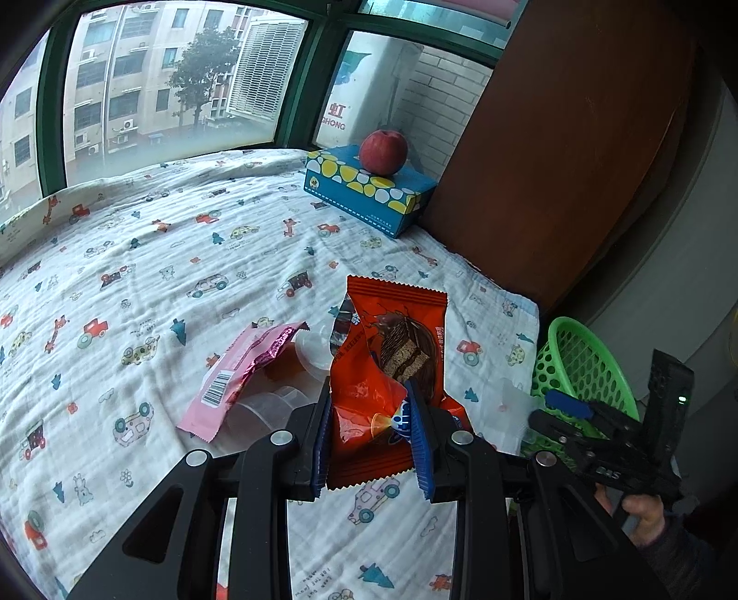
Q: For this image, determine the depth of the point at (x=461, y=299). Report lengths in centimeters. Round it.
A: It's roughly 42 centimeters from the lens.
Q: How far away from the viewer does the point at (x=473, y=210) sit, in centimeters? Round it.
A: Maybe 45 centimeters.
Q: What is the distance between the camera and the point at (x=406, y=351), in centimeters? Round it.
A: The camera is 13 centimeters from the point at (x=406, y=351).
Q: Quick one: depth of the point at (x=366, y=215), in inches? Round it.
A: 19 inches from the camera.
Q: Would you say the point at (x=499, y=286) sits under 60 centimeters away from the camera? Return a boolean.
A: true
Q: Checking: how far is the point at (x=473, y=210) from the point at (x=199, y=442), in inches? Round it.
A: Just about 20 inches.
